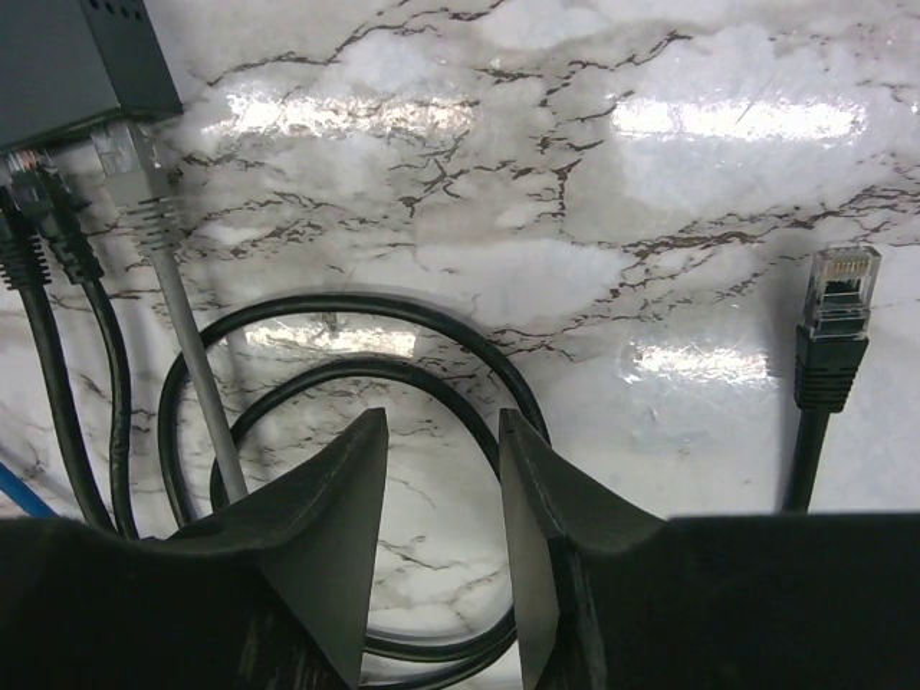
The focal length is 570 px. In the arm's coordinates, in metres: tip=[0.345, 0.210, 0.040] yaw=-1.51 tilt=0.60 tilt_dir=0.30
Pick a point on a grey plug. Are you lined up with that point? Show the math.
Grey plug: pixel (130, 158)
Where the gripper would land if lowered straight down: (454, 394)
Gap right in the image ~ -0.081 m
Gap up in the image ~ 0.067 m
Image right, in the arm's axes = (cos(yaw), sin(yaw)) = (cos(-1.51), sin(-1.51)) = (0.061, -0.998)
Image up, in the arm's axes = (-sin(yaw), cos(yaw)) = (0.998, 0.061)
Move = gap right * image right + gap up * image up = -0.081 * (0.061, -0.998) + 0.067 * (0.998, 0.061) = (0.062, 0.085) m
Target = tip + move = (0.345, 0.210) + (0.062, 0.085) = (0.407, 0.295) m
Length of the move = sqrt(0.062**2 + 0.085**2) = 0.105 m
Lined up (within 0.02 m)? 0.105 >= 0.02, so no
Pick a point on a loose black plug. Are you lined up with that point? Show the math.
Loose black plug: pixel (838, 308)
Where the gripper would land if lowered straight down: (454, 394)
Gap right in the image ~ 0.094 m
Gap up in the image ~ 0.032 m
Image right, in the arm's axes = (cos(yaw), sin(yaw)) = (cos(-1.51), sin(-1.51)) = (0.061, -0.998)
Image up, in the arm's axes = (-sin(yaw), cos(yaw)) = (0.998, 0.061)
Move = gap right * image right + gap up * image up = 0.094 * (0.061, -0.998) + 0.032 * (0.998, 0.061) = (0.038, -0.092) m
Target = tip + move = (0.345, 0.210) + (0.038, -0.092) = (0.383, 0.118) m
Length of the move = sqrt(0.038**2 + (-0.092)**2) = 0.100 m
Lined up (within 0.02 m)? 0.100 >= 0.02, so no
